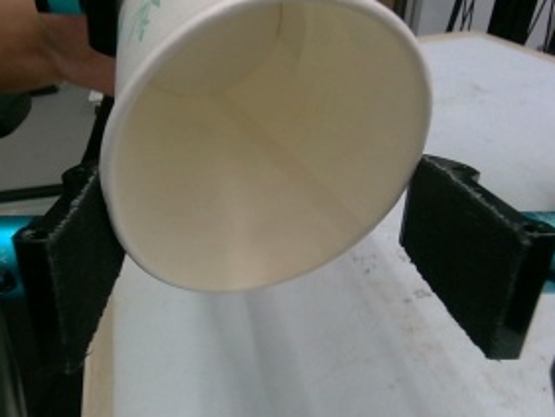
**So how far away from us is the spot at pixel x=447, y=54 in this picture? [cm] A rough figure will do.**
57 centimetres

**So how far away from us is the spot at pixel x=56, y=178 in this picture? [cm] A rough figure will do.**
149 centimetres

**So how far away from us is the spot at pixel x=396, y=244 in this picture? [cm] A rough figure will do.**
27 centimetres

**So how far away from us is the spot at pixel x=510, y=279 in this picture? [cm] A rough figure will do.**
8 centimetres

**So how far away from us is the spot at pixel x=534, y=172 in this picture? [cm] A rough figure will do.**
34 centimetres

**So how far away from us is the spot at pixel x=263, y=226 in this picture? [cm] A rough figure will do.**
12 centimetres

